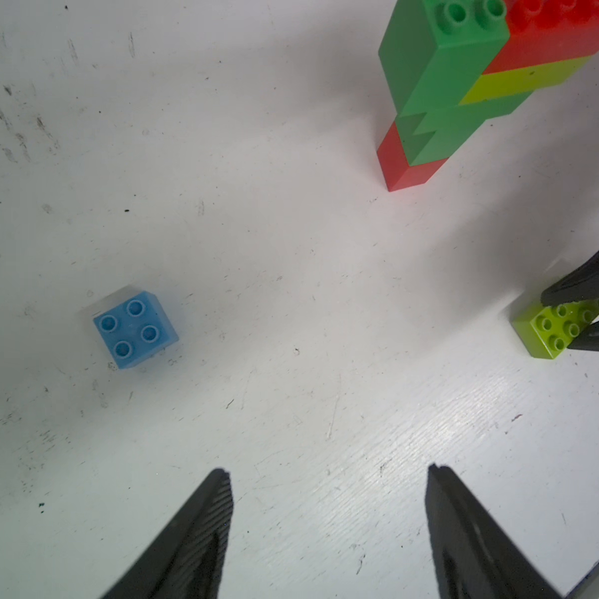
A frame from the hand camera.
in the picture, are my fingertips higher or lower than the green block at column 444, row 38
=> Lower.
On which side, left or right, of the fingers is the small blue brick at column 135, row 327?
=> Left.
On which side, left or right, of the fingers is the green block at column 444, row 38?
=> Right.
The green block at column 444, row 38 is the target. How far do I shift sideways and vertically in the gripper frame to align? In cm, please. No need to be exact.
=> 4 cm to the right, then 11 cm up.
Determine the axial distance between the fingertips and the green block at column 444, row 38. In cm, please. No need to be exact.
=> 8 cm.
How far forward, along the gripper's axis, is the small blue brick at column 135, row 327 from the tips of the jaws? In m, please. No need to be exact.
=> 0.10 m.
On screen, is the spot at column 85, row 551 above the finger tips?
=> No.
